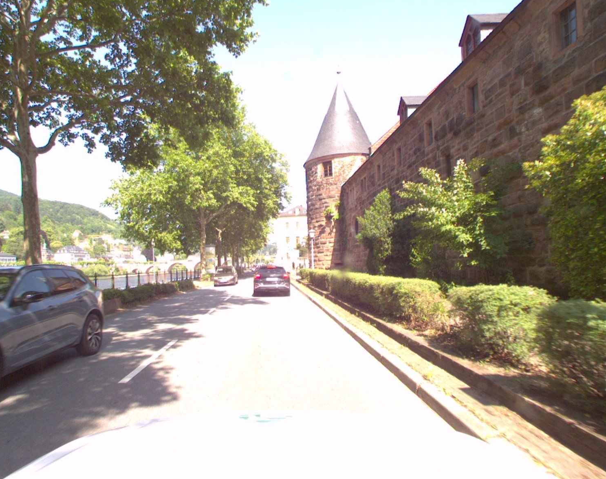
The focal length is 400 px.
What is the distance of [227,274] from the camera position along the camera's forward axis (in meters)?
31.8

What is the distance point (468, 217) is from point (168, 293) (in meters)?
16.3

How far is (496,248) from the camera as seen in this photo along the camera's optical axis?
12.5 metres

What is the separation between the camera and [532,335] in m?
3.73

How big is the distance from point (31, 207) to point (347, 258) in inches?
1158

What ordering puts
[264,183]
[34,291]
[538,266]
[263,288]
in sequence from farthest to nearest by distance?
[264,183] > [263,288] > [538,266] > [34,291]

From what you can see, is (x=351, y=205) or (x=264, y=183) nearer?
(x=351, y=205)

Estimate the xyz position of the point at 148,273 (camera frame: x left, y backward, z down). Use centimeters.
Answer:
(1290, -3160, 281)

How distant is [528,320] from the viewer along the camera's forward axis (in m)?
3.89

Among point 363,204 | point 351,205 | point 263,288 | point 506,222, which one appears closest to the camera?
point 506,222

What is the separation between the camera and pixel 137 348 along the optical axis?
712cm

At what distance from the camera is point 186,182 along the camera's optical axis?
38205mm

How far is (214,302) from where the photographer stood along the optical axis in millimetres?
16236

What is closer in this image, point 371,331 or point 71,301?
point 71,301

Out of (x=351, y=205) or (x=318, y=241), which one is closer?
(x=351, y=205)

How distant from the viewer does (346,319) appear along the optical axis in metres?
9.61

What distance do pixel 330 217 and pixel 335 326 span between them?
3093 centimetres

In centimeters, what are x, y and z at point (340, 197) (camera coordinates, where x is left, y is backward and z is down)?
(-349, -3912, -401)

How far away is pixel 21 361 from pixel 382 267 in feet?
62.0

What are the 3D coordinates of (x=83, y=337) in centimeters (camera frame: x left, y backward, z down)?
(377, -638, 166)

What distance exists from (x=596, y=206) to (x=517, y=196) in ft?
19.3

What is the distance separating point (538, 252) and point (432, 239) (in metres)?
3.16

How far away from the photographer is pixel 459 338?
17.9 feet
